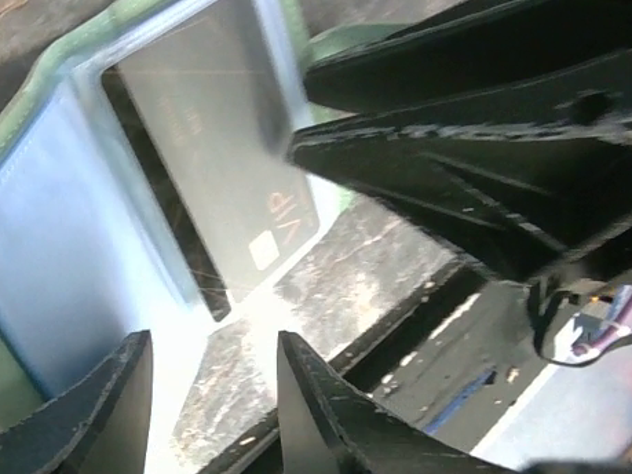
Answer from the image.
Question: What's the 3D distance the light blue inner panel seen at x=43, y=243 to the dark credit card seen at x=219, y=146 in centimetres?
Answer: About 6.2cm, straight-line.

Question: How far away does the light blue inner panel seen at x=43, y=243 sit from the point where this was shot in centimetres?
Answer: Looks like 12.7cm.

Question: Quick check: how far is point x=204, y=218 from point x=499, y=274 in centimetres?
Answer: Best guess: 8.7cm.

